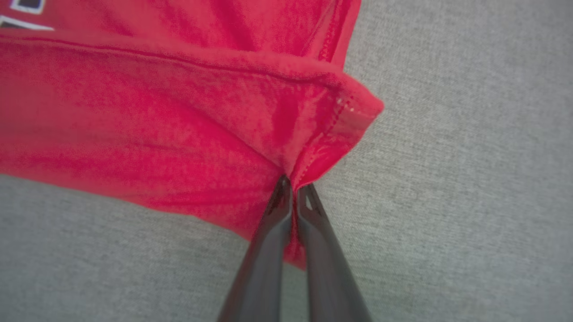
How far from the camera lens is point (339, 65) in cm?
10.2

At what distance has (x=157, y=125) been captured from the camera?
95 mm

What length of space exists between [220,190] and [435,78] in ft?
0.385

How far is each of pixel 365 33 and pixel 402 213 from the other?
8.9 cm

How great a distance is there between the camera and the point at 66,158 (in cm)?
9.3

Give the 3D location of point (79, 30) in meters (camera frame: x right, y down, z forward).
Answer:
(-0.094, -0.060, 0.095)

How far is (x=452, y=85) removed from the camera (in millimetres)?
108

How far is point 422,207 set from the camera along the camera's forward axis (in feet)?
0.342

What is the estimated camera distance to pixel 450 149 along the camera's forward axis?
0.348 ft

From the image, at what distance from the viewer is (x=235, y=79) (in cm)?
9.4

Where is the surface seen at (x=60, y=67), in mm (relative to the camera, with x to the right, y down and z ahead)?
(-101, -42, 93)

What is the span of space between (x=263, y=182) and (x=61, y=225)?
9.6 cm

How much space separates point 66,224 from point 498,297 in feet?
0.699

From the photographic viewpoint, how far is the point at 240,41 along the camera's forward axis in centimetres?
10.0

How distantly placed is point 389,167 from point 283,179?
0.169 ft

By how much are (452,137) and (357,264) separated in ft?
0.255

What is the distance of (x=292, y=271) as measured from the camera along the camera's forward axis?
0.327 ft

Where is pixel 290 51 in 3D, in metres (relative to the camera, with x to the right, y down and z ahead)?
(0.002, -0.051, 0.102)
